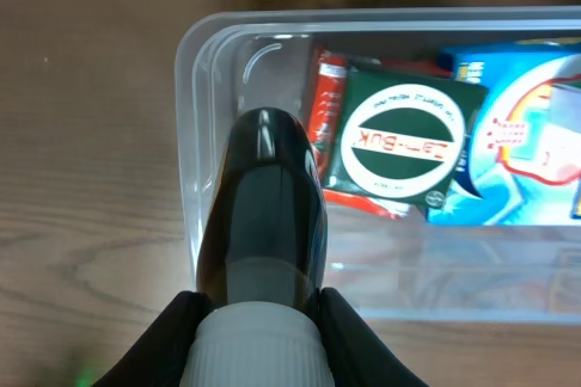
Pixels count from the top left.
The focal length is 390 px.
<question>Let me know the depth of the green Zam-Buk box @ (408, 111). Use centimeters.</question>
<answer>Around 17.3 cm.</answer>
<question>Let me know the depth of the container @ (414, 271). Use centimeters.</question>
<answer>Around 28.2 cm.</answer>
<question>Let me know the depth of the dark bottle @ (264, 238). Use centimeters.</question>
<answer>Around 9.5 cm.</answer>
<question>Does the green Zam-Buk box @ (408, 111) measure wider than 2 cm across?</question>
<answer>Yes.</answer>
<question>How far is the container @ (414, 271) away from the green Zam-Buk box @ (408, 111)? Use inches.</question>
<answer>Around 6.2 in.</answer>
